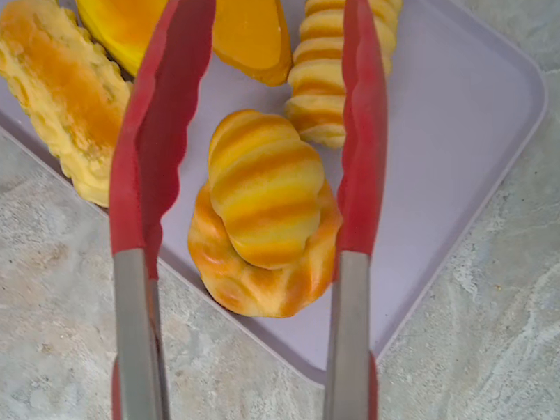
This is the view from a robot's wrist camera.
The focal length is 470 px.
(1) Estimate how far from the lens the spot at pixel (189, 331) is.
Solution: about 12.3 inches
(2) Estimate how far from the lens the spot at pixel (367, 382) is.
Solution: about 3.5 inches
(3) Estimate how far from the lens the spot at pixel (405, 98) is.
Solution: about 14.3 inches
